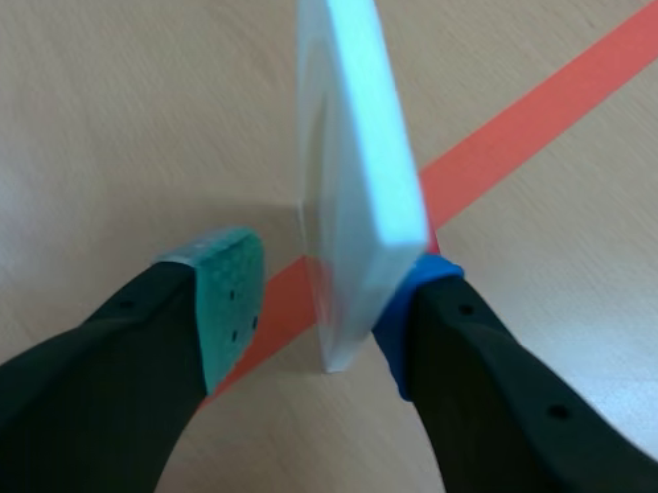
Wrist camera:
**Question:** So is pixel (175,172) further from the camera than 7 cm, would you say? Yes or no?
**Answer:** Yes.

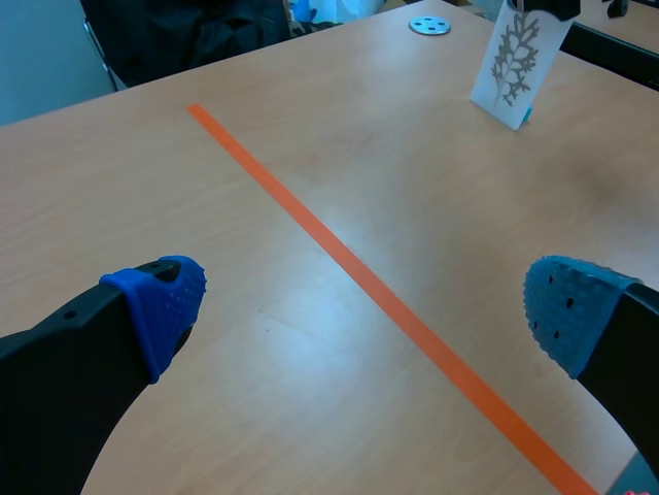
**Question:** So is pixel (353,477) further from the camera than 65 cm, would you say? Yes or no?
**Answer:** No.

